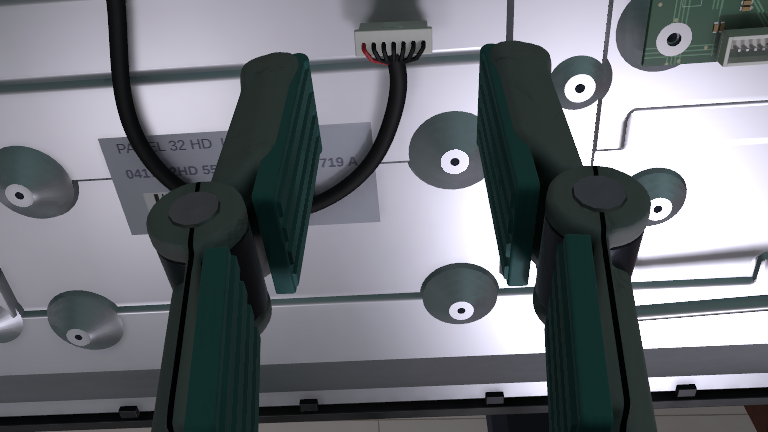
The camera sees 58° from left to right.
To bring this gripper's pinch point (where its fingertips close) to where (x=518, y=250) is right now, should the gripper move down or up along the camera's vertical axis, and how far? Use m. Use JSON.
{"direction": "down", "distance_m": 0.021}

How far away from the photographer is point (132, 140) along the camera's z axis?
0.658 feet

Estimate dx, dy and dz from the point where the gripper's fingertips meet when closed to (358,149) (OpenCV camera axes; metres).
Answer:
(-0.010, -0.005, 0.071)

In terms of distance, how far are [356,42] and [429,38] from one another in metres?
0.019

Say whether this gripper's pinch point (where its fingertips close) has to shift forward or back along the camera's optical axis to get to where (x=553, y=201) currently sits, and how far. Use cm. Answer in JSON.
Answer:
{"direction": "back", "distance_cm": 3.5}

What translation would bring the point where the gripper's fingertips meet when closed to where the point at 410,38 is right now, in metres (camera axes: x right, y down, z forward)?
(0.004, -0.030, 0.041)

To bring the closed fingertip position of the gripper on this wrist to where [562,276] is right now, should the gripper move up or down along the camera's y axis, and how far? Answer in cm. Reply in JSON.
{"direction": "down", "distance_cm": 2.3}

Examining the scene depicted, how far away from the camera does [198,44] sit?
0.188 m

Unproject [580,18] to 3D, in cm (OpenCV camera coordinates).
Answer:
(5.2, -5.2, 18.1)

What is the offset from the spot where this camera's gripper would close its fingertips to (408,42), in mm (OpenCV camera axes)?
(4, -30, 42)

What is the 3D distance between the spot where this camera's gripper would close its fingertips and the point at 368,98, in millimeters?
64

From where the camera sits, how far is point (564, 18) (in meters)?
0.181

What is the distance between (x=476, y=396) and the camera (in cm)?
30.5

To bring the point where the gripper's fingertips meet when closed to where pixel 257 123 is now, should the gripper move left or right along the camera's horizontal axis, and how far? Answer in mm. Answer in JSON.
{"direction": "left", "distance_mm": 25}

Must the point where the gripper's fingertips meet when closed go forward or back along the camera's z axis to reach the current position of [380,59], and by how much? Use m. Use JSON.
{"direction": "forward", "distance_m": 0.043}

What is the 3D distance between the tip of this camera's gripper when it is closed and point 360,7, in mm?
62

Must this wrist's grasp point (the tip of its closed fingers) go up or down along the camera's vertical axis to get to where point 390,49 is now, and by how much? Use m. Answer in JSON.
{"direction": "up", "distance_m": 0.028}

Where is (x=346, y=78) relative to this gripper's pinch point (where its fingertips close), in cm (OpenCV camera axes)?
(-1.3, -2.4, 5.8)
